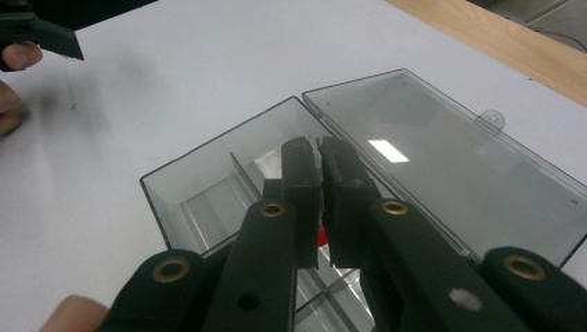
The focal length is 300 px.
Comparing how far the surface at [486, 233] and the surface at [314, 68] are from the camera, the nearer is the surface at [486, 233].
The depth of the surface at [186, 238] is twenty-two centimetres.
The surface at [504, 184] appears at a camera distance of twenty-one centimetres.
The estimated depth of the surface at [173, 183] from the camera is twenty-one centimetres.
